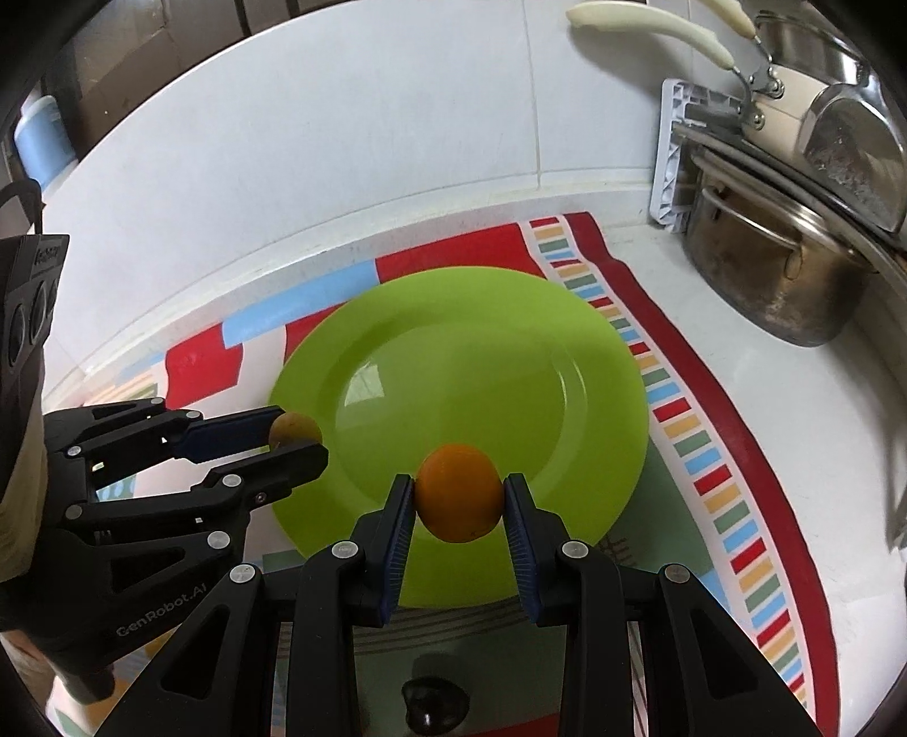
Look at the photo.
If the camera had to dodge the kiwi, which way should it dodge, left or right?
Right.

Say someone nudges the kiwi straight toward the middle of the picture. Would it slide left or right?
Right.

